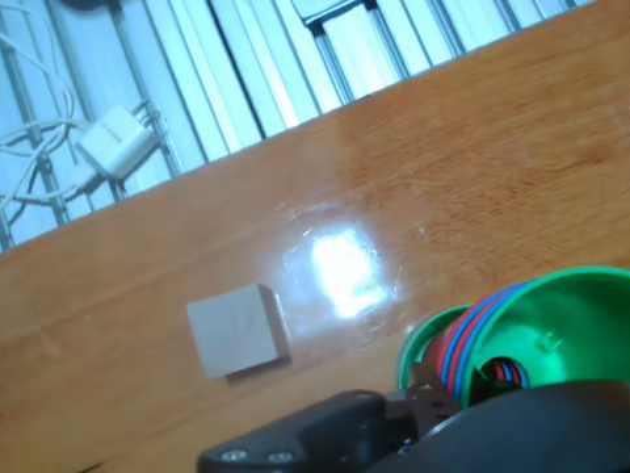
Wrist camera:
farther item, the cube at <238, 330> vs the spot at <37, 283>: spot at <37, 283>
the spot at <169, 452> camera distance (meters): 0.412
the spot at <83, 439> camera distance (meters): 0.419
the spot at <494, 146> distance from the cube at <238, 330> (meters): 0.223
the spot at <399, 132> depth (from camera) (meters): 0.433
